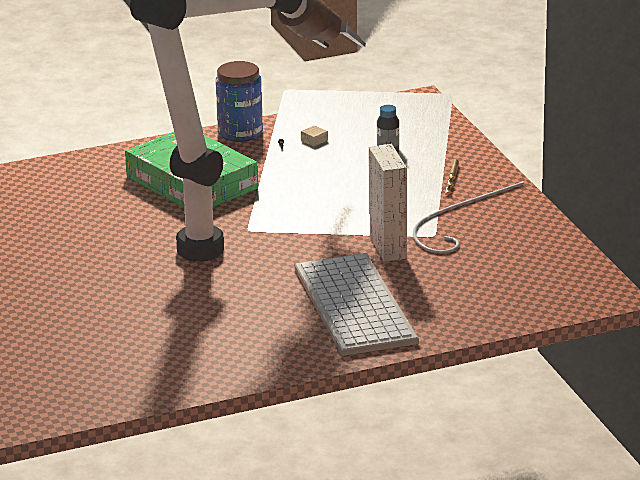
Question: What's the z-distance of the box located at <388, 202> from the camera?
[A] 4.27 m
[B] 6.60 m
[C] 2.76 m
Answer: [A] 4.27 m

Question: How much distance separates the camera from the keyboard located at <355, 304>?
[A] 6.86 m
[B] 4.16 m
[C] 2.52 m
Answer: [B] 4.16 m

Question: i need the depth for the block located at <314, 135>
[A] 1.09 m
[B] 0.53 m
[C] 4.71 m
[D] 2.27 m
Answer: [C] 4.71 m

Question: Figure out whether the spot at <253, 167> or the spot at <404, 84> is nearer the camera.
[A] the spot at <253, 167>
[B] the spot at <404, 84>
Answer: [A] the spot at <253, 167>

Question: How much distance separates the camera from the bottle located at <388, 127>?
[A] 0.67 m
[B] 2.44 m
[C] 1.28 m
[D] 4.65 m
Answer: [D] 4.65 m

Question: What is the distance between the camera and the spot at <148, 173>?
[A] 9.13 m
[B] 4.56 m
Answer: [B] 4.56 m

